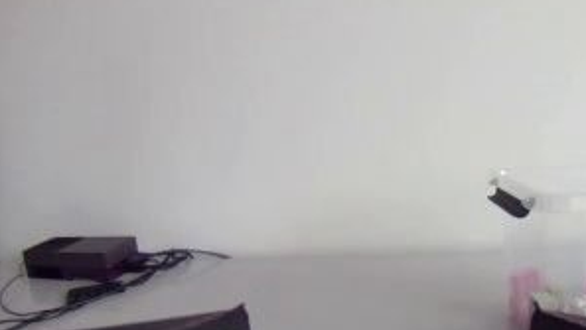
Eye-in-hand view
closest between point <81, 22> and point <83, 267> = point <83, 267>
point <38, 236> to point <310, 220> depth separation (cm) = 16.5
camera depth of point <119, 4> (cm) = 86.1
